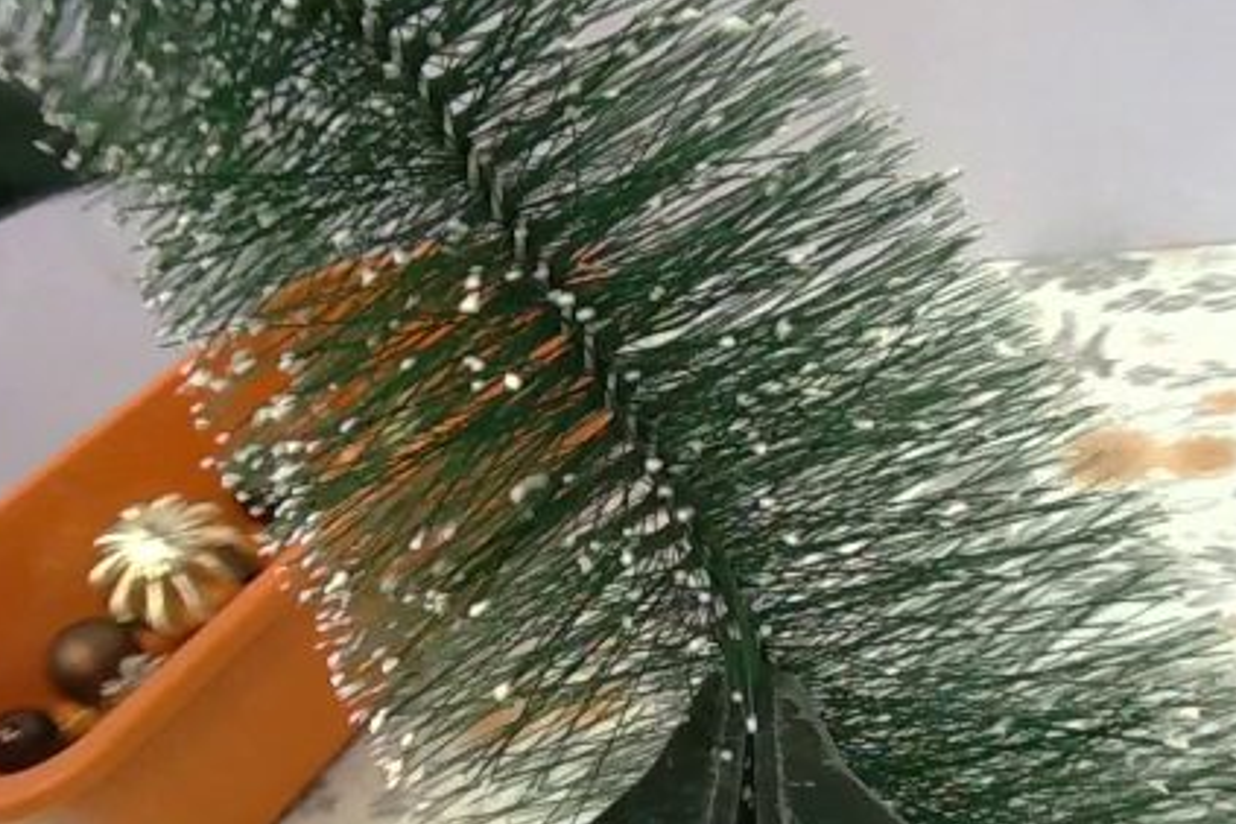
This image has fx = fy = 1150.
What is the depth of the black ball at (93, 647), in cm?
55.5
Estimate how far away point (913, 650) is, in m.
0.146
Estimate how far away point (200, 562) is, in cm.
60.3
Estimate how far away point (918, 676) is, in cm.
14.6
